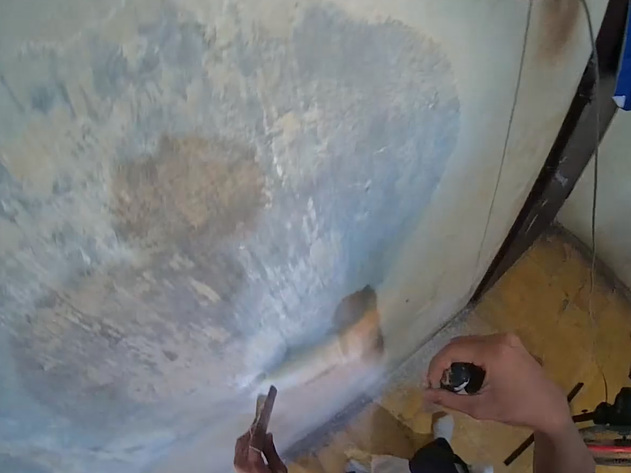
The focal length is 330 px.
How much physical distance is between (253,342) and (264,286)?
105 millimetres

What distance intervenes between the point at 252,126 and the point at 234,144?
0.055 ft

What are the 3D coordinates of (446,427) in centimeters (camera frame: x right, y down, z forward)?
(56.5, 86.7, 122.1)

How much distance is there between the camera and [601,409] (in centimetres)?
74.3

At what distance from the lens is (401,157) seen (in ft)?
1.08

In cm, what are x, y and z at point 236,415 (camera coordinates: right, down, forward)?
(-16.4, 33.5, 55.2)

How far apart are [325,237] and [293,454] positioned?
53.33 inches

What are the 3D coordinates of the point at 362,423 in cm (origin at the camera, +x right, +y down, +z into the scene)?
(18.6, 85.3, 131.9)

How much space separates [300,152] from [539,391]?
29.4 cm

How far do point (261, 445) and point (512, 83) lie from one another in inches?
23.69

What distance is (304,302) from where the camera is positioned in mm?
418

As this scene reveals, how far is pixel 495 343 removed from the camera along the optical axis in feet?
0.75

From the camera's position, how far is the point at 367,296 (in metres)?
0.54

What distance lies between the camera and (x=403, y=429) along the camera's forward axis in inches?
50.67

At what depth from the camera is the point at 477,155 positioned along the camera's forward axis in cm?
43.9

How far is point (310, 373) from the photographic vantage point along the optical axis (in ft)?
2.13

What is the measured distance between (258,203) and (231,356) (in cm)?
23.0

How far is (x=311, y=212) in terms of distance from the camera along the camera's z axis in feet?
1.01
